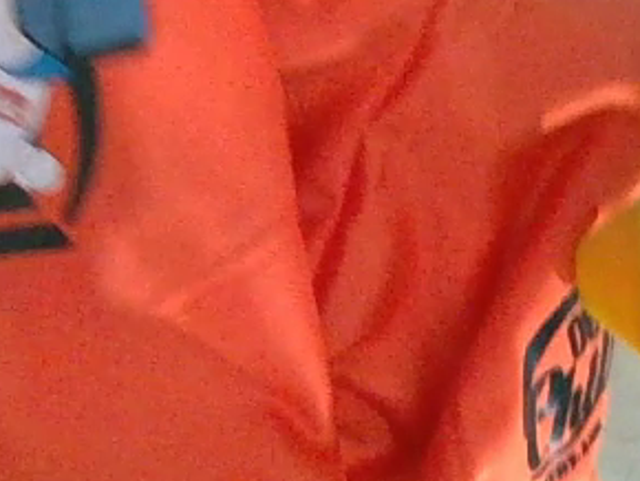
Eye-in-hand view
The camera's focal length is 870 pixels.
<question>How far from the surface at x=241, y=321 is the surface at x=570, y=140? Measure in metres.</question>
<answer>~0.085 m</answer>
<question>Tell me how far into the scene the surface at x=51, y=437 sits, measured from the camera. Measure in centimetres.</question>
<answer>~15.8 cm</answer>
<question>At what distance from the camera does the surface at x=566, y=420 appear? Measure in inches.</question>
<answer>~7.7 in</answer>
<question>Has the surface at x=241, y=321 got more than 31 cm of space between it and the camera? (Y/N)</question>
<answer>N</answer>
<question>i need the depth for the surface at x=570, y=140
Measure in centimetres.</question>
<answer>~19.1 cm</answer>
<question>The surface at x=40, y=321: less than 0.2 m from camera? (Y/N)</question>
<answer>Y</answer>
